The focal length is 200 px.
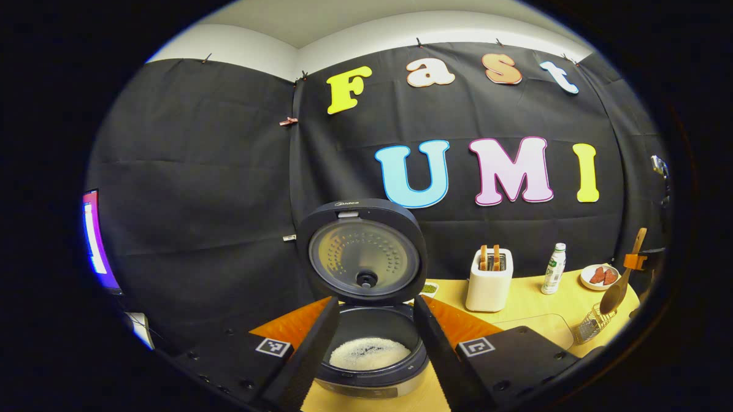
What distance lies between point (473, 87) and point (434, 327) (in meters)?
0.98

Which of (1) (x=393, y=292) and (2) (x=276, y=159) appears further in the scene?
(2) (x=276, y=159)

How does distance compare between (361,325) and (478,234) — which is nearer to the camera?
(361,325)

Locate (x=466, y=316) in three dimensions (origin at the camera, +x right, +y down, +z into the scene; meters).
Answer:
(0.064, 0.082, 0.097)

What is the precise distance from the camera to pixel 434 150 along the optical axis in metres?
0.75

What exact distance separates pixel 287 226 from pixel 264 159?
418mm

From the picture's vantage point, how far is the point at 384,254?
339 millimetres

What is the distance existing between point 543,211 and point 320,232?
807mm

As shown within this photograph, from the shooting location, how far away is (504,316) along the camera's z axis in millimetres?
371

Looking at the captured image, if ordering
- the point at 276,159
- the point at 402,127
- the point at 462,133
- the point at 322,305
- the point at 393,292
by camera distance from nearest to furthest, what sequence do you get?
the point at 322,305 < the point at 393,292 < the point at 462,133 < the point at 402,127 < the point at 276,159

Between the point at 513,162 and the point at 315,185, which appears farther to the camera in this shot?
the point at 315,185

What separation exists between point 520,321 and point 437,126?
86.9 centimetres

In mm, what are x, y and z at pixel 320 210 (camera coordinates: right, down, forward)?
(-73, 8, 304)

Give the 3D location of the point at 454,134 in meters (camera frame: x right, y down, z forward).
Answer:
(0.361, -0.339, 0.708)

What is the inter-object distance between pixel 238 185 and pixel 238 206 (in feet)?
0.36

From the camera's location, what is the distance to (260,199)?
86.1cm

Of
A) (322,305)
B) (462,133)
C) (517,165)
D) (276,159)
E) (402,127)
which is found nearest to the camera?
(322,305)

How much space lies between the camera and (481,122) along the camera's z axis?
0.64m

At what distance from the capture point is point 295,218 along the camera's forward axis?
1027mm

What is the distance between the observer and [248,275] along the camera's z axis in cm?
73.8

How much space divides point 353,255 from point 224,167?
0.76m

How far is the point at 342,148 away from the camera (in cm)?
93.5

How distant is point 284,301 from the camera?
871mm
